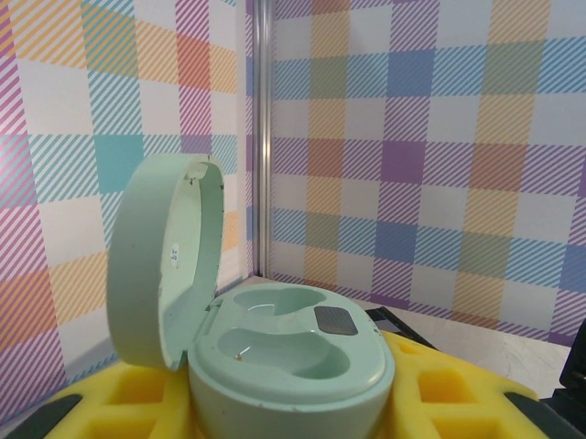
<question>From the camera's point of view, is the spot at (374, 260) or the spot at (515, 189) farther away? Use a full sentence.</question>
<answer>Between the spot at (515, 189) and the spot at (374, 260), the more distant from the lens is the spot at (374, 260).</answer>
<question>From the camera's point of view, is the open mint charging case at pixel (284, 352) or the spot at (209, 57) farther away? Use a full sentence.</question>
<answer>Between the spot at (209, 57) and the open mint charging case at pixel (284, 352), the more distant from the lens is the spot at (209, 57).</answer>
<question>From the camera's point of view, is the spot at (169, 17) or the spot at (191, 399) farther away? Use a full sentence.</question>
<answer>Between the spot at (191, 399) and the spot at (169, 17), the more distant from the lens is the spot at (169, 17).</answer>
<question>From the camera's point of view, is the spot at (124, 27) or the spot at (259, 310) farther away? Use a full sentence.</question>
<answer>Between the spot at (259, 310) and the spot at (124, 27), the more distant from the lens is the spot at (124, 27).</answer>
<question>Now find how far the open mint charging case at pixel (284, 352) is from the spot at (209, 57). Use a full sentence.</question>
<answer>Going straight from the spot at (209, 57) to the open mint charging case at pixel (284, 352) covers 0.746 metres.</answer>
<question>Report the point-to-point distance between the spot at (191, 399) and the spot at (259, 310). Use a full sentence.</question>
<answer>A straight line from the spot at (191, 399) to the spot at (259, 310) would be 0.033 metres long.</answer>
